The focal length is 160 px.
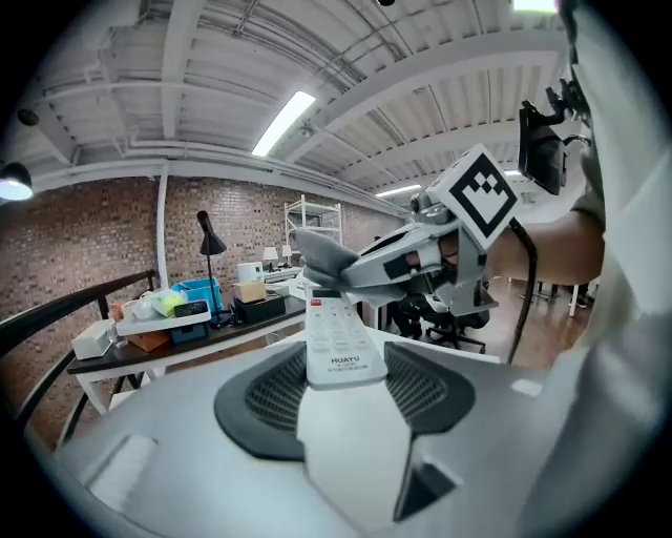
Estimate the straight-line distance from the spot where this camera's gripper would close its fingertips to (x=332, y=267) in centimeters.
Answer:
8.4

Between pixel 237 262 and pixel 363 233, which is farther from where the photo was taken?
pixel 363 233

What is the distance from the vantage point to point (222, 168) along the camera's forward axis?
6.486 ft

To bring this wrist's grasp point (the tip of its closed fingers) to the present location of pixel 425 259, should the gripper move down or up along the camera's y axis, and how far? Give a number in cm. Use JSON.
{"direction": "up", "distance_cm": 5.9}

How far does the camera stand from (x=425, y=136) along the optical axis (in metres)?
2.059

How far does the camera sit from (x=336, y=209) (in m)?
2.990

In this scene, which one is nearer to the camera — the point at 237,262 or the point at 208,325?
the point at 208,325

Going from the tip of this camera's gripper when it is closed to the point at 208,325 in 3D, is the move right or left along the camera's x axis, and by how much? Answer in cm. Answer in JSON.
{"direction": "left", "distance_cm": 58.9}

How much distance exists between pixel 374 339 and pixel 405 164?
388.7 centimetres

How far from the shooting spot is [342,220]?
402.1 cm

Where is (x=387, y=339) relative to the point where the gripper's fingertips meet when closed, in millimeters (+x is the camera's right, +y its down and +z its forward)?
(145, 180, 347)

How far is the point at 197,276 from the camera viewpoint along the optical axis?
1.884 metres

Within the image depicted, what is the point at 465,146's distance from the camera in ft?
5.906

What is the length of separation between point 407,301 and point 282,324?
3.511ft

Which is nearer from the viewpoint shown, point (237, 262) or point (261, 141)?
point (261, 141)

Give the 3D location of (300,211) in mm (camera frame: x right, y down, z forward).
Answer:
(-732, -1036, 2923)

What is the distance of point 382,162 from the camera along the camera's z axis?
9.381ft

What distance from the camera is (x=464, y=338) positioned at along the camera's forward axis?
1.071m

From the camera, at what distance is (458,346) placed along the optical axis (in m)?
1.063

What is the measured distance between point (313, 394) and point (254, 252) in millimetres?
2683

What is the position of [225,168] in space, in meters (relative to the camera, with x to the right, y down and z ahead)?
(-1.845, -1.574, 2.017)

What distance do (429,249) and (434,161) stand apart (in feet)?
13.328

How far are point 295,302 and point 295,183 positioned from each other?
2.900 m

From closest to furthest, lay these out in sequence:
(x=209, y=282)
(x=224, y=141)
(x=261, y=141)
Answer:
(x=209, y=282) → (x=261, y=141) → (x=224, y=141)

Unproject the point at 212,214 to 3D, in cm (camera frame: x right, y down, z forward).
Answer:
(-192.9, -77.3, 199.3)

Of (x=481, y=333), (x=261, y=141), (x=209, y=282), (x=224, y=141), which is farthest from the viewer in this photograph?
(x=224, y=141)

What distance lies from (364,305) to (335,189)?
3.047 m
